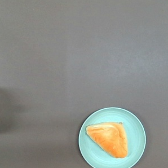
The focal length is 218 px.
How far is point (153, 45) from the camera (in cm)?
64.2
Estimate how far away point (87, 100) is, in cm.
65.3
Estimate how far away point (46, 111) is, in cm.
65.5
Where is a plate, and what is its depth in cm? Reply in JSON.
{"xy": [137, 140], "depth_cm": 65.3}
